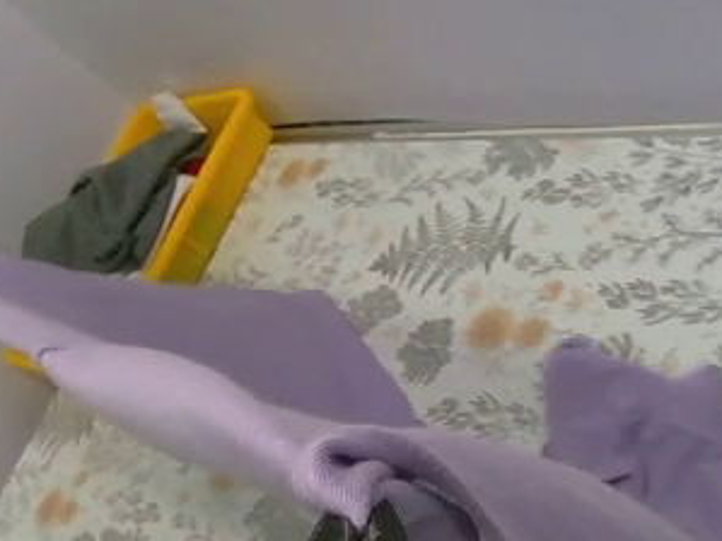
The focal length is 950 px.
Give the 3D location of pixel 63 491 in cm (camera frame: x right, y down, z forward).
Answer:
(-32.4, 24.1, 101.5)

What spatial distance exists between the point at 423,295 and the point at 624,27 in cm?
26.3

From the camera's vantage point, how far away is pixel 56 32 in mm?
1167

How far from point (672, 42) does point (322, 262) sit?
1.277 ft

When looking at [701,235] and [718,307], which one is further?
[701,235]

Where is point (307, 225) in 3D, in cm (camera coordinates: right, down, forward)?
(-5.4, -4.3, 98.5)

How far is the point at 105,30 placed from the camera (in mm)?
1106

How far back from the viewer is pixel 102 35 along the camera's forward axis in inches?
44.14

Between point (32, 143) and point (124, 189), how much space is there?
0.191 metres

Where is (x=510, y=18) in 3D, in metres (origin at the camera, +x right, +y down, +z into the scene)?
(0.114, -0.189, 0.748)

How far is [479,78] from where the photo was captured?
0.838m

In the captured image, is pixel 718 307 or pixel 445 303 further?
pixel 445 303

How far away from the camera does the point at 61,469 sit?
1043 millimetres

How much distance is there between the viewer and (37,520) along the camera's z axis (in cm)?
101.9

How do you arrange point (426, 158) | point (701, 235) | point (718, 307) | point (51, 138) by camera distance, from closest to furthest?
point (718, 307)
point (701, 235)
point (426, 158)
point (51, 138)

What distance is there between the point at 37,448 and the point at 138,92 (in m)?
0.457

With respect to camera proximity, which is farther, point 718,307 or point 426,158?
point 426,158

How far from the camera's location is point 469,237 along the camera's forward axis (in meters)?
0.819

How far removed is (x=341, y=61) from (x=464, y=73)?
5.51 inches

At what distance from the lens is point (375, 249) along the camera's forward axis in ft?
2.931

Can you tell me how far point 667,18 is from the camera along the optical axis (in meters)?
0.666

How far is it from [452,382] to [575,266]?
129 mm

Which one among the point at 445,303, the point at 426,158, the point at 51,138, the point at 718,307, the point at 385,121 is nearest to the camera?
the point at 718,307
